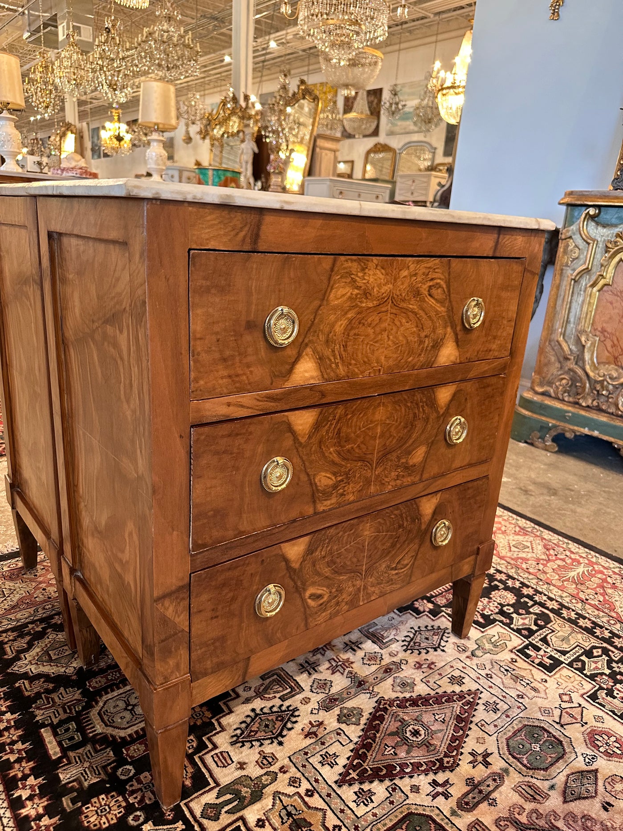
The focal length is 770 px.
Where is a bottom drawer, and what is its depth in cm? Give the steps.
Position in the image: (325, 573)
Edge pixels: (190, 633), (482, 506)
Size in the image = sqrt((482 - 190)**2 + (633 - 506)**2) = 318 px
Real size ~ 55.8 cm
Distance from the camera = focal length * real size / size in the image = 770 * 55.8 / 318 = 135.1 cm
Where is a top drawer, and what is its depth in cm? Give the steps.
Position in the image: (340, 318)
Edge pixels: (190, 328), (517, 301)
Size in the image = sqrt((517 - 190)**2 + (328 - 301)**2) = 328 px
Real size ~ 52.2 cm
Distance from the camera = focal length * real size / size in the image = 770 * 52.2 / 328 = 122.5 cm
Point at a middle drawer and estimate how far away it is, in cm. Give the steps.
Position in the image: (333, 456)
Edge pixels: (191, 495), (500, 406)
Size in the image = sqrt((500 - 191)**2 + (495 - 406)**2) = 322 px
Real size ~ 54.0 cm
Distance from the camera = focal length * real size / size in the image = 770 * 54.0 / 322 = 129.1 cm
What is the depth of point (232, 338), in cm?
112.2
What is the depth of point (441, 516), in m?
1.513
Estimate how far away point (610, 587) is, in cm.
193.0
